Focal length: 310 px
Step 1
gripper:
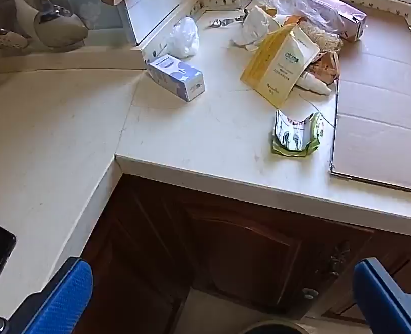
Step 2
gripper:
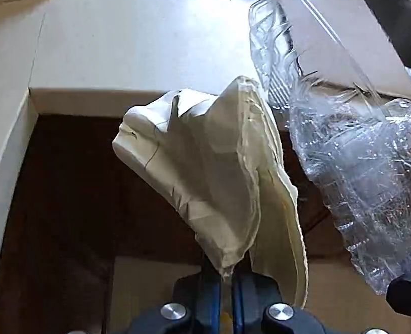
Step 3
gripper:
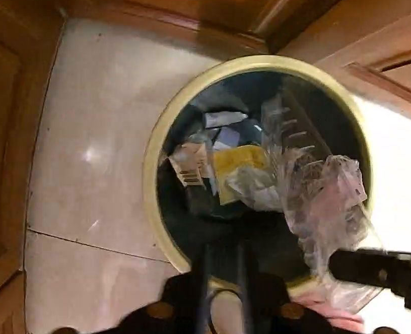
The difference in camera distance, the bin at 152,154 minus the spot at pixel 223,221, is -17 cm.
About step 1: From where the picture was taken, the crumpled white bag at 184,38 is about 48 cm away.
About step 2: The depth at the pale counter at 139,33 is 31 cm.
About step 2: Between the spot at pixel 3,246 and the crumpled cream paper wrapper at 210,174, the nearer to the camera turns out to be the crumpled cream paper wrapper at 210,174.
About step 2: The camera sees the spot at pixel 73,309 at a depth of 49 cm.
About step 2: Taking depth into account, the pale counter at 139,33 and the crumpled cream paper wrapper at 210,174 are 26 cm apart.
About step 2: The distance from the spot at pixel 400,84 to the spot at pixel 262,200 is 32 cm.
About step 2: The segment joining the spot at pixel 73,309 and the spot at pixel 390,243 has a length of 54 cm.
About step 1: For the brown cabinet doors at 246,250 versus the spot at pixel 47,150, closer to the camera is the spot at pixel 47,150.
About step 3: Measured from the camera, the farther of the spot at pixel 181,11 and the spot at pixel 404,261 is the spot at pixel 181,11.
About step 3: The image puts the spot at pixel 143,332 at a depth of 7 cm.
